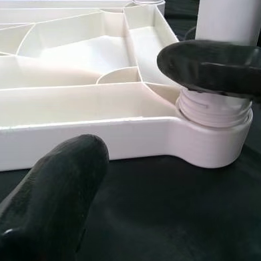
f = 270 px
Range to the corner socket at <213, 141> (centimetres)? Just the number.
15.1

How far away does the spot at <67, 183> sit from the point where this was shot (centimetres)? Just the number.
7.0

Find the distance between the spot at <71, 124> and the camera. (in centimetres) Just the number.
15.1

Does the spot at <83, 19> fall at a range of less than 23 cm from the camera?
No

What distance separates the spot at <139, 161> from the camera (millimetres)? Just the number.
177

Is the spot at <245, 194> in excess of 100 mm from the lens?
Yes

